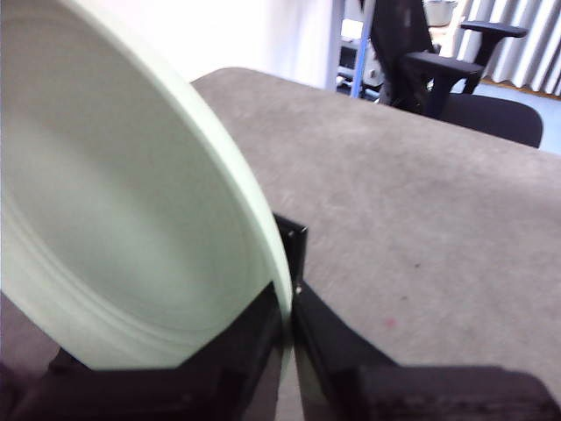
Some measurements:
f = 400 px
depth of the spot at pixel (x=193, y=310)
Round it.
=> 17 cm from the camera.
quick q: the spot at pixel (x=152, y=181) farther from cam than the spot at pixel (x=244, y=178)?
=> yes
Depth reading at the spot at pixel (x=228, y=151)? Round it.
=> I'd estimate 9 cm.
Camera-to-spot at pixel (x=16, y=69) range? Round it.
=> Close to 13 cm.
